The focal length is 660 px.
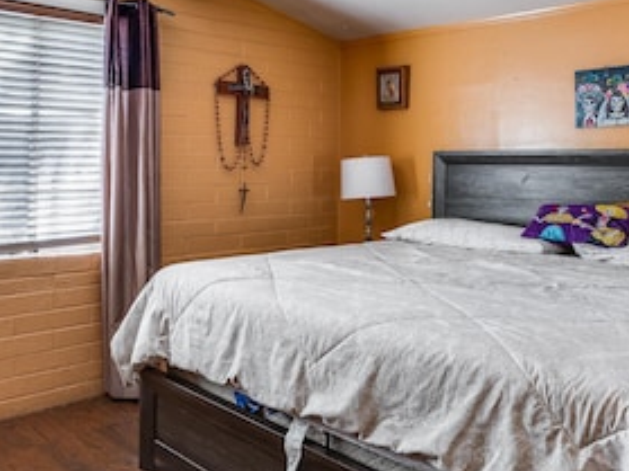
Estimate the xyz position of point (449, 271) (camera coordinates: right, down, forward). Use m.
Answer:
(0.55, 0.14, 2.80)

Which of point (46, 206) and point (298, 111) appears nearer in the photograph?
point (46, 206)

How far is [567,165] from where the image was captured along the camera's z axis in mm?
3648

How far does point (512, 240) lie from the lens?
11.2 ft

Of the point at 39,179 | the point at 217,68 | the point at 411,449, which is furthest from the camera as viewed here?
the point at 217,68

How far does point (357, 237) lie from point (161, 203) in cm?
159

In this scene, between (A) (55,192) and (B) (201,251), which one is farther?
(B) (201,251)

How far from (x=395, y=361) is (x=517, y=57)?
2.63 metres

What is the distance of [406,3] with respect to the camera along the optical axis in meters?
3.91

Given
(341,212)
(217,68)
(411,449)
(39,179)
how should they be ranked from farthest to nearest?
(341,212) > (217,68) > (39,179) > (411,449)

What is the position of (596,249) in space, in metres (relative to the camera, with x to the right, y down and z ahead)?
(1.27, 0.05, 3.09)

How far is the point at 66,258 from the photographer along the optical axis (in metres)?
3.43

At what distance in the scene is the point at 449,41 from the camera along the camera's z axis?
415 cm

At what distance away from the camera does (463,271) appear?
2802mm

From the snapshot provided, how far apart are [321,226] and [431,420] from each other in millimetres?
3045

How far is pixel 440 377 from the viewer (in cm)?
171

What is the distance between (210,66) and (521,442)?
2.98 metres

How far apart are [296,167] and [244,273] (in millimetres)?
2042

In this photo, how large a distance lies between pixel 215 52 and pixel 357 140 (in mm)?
1282

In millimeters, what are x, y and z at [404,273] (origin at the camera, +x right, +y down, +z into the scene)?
(353, 140, 2691)

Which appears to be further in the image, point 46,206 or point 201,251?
point 201,251

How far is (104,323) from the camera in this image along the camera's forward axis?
3539 millimetres

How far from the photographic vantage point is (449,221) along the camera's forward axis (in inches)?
150
